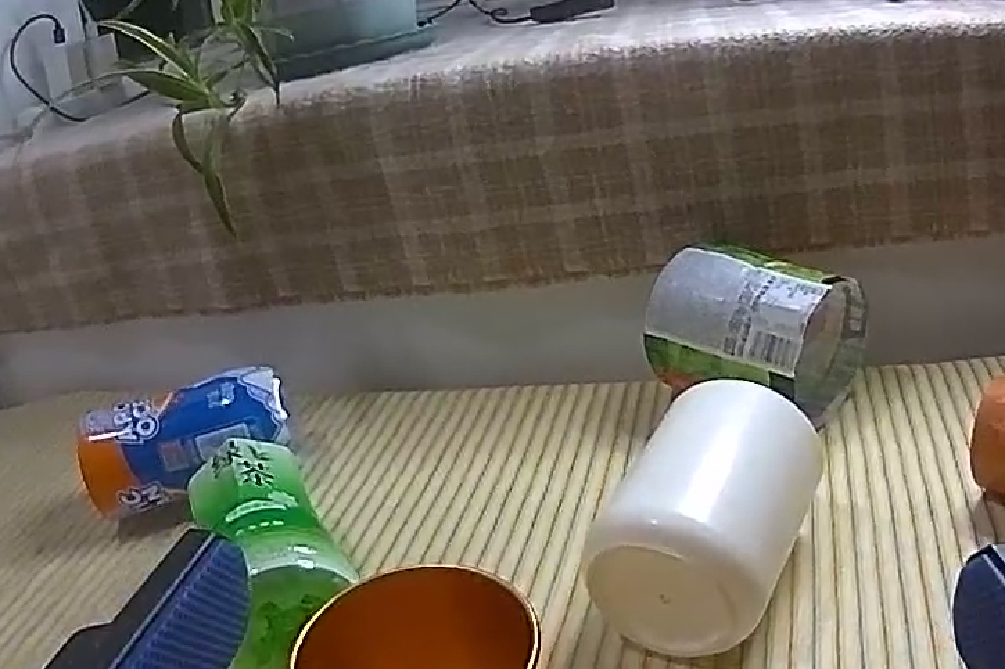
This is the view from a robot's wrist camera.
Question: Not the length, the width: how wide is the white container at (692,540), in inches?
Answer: The white container at (692,540): about 2.6 in.

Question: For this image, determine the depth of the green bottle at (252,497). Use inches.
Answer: Roughly 12.7 in from the viewpoint.

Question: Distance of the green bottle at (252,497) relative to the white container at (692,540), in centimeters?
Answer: About 17.9 cm, straight-line.

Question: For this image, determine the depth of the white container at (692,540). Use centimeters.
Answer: The camera is 27.2 cm from the white container at (692,540).

